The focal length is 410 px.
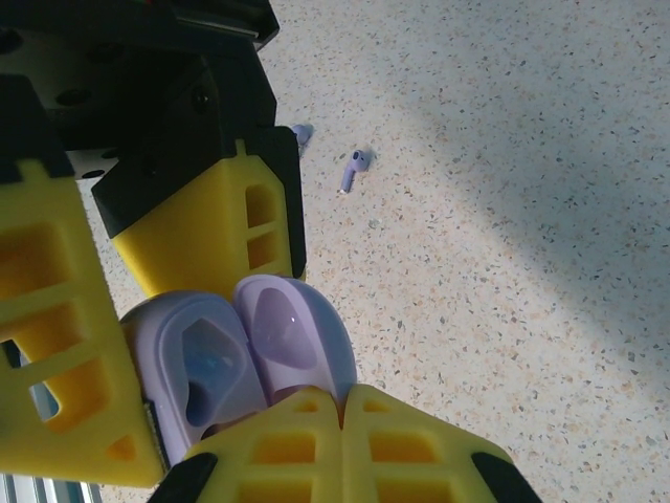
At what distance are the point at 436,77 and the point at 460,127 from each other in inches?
1.96

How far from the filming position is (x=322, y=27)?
1.198 ft

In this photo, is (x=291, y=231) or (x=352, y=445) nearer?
(x=352, y=445)

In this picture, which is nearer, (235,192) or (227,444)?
(227,444)

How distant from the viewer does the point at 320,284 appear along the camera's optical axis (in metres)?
0.29

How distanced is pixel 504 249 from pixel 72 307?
0.24 metres

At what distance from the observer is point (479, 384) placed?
233 mm

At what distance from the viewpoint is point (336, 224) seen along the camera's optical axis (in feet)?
0.98

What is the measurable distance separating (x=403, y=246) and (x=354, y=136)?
0.329 ft

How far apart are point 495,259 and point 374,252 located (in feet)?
0.26

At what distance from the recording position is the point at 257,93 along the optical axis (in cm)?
10.5

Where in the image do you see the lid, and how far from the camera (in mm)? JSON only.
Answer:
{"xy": [292, 334], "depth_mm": 86}

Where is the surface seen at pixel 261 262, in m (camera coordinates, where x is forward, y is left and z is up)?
(0.109, 0.020, -0.002)

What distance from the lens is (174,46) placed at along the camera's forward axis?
0.283 ft

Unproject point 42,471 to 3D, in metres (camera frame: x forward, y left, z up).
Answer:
(0.063, 0.045, -0.033)

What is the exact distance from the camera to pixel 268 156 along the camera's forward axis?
107 millimetres

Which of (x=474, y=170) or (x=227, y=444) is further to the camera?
(x=474, y=170)

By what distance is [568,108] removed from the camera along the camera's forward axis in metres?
0.26
